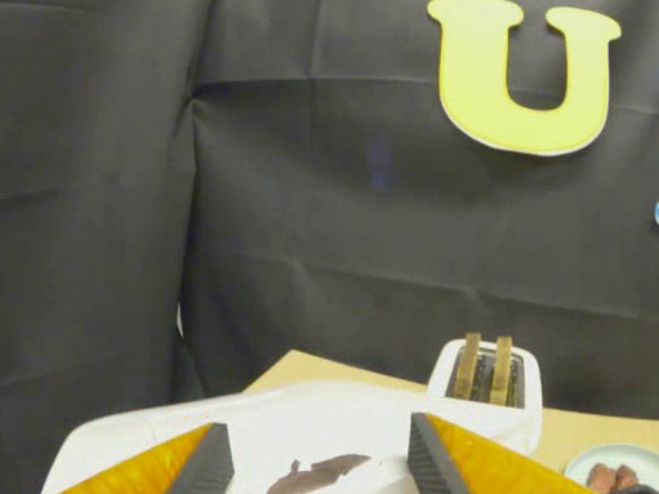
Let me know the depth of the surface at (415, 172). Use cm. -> 72.1 centimetres
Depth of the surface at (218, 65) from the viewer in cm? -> 86.1 centimetres
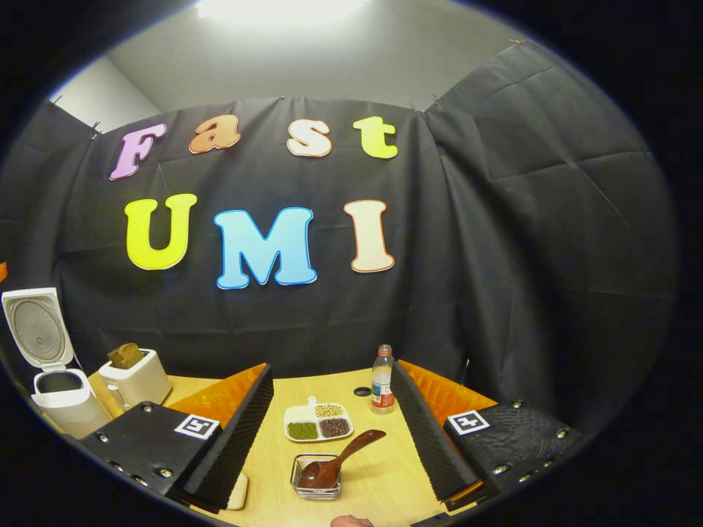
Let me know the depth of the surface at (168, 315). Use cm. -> 63.2 centimetres
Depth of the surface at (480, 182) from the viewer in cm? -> 75.7 centimetres
